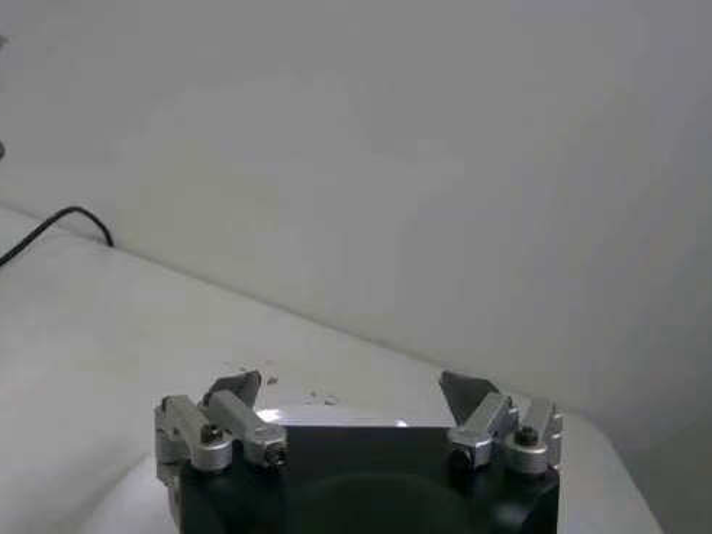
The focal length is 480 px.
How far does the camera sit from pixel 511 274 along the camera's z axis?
504 millimetres

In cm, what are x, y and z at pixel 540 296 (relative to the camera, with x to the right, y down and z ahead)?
(19.1, 3.1, 50.5)

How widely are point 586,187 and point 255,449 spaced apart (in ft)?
1.420

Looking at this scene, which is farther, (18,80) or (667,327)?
(18,80)

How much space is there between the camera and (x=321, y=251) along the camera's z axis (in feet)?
1.769

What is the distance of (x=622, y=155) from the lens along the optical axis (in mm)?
455

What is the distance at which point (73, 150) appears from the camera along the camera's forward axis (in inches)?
22.48

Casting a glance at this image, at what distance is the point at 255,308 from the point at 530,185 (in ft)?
1.060

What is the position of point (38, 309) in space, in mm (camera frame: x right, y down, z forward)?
(-288, 39, 412)

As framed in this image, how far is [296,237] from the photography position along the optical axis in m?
0.540

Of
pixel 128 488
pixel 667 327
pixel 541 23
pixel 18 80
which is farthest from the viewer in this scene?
pixel 18 80

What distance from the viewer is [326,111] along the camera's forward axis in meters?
0.500

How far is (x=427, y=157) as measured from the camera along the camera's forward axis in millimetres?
490

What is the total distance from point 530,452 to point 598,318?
0.399m

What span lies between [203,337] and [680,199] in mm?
469

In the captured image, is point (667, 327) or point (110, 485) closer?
point (110, 485)

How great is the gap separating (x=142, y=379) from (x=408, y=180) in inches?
12.43

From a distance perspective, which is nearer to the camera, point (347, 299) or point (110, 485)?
point (110, 485)

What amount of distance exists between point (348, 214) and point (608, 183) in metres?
0.256

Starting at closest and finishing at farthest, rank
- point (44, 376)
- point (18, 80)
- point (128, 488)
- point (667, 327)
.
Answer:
point (128, 488), point (44, 376), point (667, 327), point (18, 80)

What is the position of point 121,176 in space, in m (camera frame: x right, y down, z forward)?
(-0.289, -0.111, 0.566)

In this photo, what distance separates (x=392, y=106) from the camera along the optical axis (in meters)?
0.485

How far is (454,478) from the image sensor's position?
0.143m
